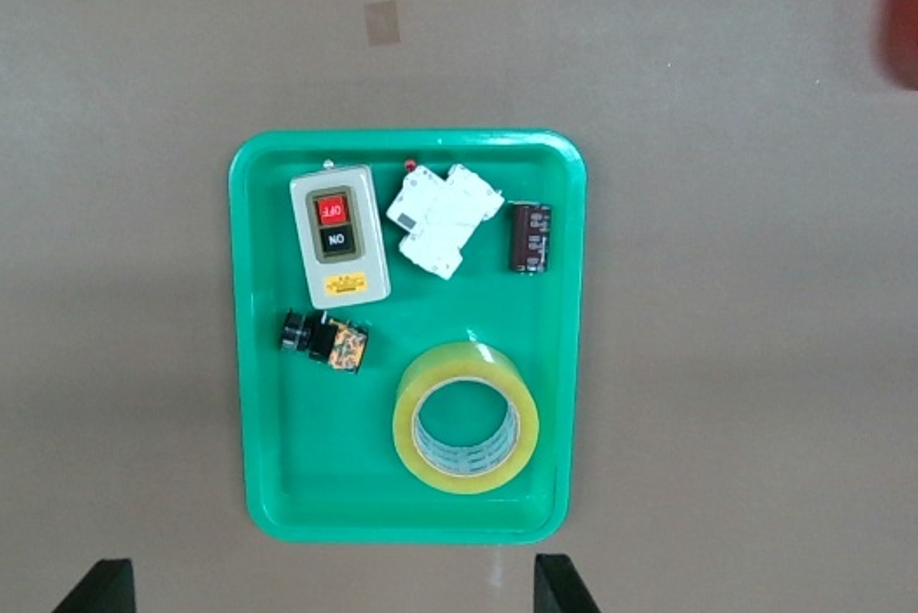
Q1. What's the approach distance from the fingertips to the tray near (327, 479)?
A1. around 0.408 meters

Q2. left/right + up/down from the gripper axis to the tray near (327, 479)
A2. 0.036 meters left, 0.116 meters down

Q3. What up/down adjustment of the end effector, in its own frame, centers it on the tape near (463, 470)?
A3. 0.093 meters down

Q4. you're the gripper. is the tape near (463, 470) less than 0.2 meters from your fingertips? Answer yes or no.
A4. no

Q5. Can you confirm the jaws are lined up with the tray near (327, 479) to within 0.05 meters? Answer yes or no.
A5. no

